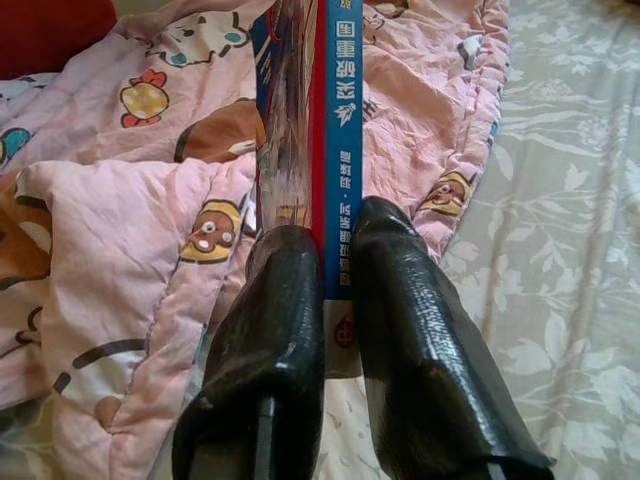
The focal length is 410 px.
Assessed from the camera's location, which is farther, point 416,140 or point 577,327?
point 416,140

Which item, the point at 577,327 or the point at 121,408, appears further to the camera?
the point at 577,327

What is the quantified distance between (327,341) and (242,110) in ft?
1.71

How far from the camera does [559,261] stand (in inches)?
16.52

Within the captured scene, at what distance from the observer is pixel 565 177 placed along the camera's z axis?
0.49 meters

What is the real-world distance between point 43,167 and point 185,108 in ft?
0.81

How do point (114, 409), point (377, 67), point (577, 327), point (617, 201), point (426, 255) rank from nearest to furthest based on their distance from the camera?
point (426, 255)
point (114, 409)
point (577, 327)
point (617, 201)
point (377, 67)

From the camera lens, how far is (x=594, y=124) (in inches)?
21.81

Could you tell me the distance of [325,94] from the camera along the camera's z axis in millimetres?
86

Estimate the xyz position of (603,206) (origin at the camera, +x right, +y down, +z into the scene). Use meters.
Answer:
(0.336, -0.035, 0.462)

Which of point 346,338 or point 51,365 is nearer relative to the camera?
point 346,338

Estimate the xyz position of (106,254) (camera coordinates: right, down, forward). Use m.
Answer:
(-0.175, 0.015, 0.332)

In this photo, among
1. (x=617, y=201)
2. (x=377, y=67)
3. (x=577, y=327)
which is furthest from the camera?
(x=377, y=67)

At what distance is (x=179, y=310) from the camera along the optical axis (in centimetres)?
34.4

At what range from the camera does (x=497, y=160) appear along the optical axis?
20.42 inches

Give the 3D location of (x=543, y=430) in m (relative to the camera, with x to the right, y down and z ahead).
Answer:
(0.183, 0.156, 0.320)

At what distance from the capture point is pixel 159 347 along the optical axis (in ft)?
1.09

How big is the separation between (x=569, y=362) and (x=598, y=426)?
0.05 meters

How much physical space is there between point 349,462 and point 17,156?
0.49 metres

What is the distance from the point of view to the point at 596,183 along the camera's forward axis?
1.592ft

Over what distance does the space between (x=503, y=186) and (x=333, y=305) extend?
1.549 ft

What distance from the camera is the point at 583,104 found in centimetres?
58.0

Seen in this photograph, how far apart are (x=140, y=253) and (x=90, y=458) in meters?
0.16
